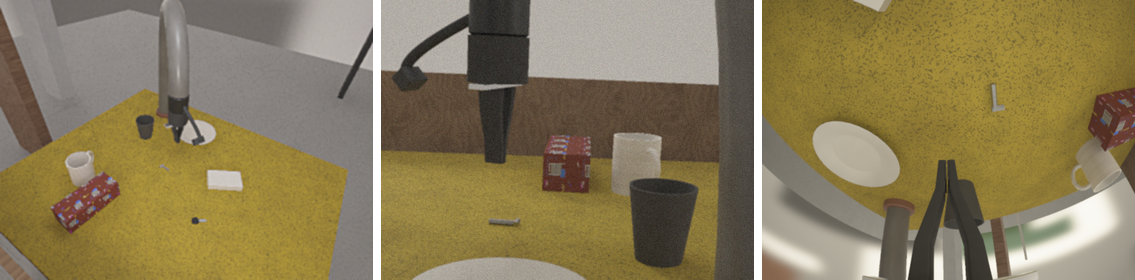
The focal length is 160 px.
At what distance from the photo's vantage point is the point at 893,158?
0.252 meters

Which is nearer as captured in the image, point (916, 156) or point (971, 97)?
point (971, 97)

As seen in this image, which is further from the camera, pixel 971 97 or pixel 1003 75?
pixel 971 97

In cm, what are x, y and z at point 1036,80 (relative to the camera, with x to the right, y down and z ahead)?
(11.5, -7.7, 18.0)

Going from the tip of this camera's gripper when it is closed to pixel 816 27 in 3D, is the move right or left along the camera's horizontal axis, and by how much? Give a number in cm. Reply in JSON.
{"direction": "left", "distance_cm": 16.0}

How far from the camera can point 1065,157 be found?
29.5 centimetres

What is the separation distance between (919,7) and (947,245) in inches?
94.41

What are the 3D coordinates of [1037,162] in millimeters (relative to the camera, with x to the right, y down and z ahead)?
(184, 47, 298)

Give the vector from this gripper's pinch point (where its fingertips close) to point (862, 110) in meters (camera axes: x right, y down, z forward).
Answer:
(-0.122, -0.066, 0.070)

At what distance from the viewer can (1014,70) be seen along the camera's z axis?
17.2cm

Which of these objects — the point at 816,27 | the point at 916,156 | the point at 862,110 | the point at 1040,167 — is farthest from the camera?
the point at 1040,167

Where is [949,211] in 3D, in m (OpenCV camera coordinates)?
(0.003, 0.130, 0.276)

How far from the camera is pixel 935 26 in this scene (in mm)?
138

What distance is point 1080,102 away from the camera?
0.651ft

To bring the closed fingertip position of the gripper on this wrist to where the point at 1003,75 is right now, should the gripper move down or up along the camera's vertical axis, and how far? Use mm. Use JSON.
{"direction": "up", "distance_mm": 102}

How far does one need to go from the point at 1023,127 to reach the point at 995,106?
69mm

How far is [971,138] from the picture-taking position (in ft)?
0.810

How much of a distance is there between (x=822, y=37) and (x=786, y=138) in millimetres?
264

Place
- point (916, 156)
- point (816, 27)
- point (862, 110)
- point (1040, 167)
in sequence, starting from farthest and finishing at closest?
point (1040, 167) > point (916, 156) > point (862, 110) > point (816, 27)

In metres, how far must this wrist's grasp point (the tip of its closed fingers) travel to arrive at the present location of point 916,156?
0.149

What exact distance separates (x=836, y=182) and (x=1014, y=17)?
487 mm

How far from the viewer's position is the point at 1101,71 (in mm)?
157

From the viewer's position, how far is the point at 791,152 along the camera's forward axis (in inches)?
61.74

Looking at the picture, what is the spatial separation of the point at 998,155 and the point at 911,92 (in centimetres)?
18.4

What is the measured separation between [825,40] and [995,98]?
229 millimetres

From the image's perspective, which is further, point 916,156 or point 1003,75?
point 916,156

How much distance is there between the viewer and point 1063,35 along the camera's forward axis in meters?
0.133
